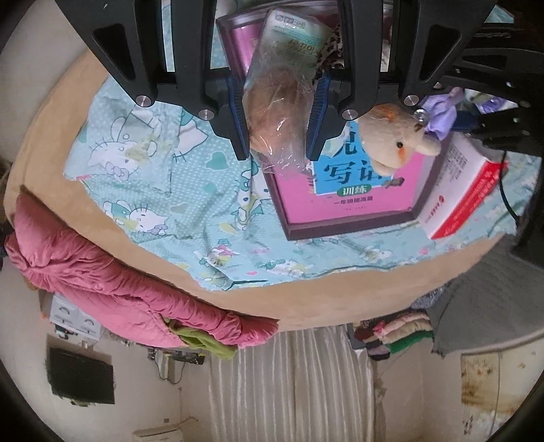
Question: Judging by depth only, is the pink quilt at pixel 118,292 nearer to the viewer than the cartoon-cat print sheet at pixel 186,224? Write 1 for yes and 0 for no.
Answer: 0

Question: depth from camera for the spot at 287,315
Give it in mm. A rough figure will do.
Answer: 986

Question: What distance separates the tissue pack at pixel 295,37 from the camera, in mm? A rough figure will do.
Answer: 109

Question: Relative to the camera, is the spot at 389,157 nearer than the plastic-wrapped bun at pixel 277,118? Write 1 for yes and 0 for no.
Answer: 0

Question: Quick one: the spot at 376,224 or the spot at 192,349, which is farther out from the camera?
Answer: spot at 192,349

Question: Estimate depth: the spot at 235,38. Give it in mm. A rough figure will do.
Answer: 127

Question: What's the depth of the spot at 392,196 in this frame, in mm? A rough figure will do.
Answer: 288

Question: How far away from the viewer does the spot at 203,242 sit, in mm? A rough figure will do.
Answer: 341

